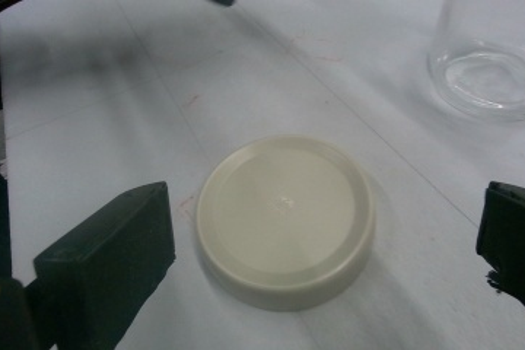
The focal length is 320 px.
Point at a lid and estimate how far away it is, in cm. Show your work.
Location: (283, 219)
Opposite edges: (196, 223), (375, 223)
Size in the image = 375 - 196 = 179 px
Actual size ≈ 7.8 cm
Distance = focal length · actual size / size in the image = 320 · 7.8 / 179 = 13.9 cm
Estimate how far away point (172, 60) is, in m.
0.24
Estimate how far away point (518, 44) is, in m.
0.23
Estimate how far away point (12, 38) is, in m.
0.27
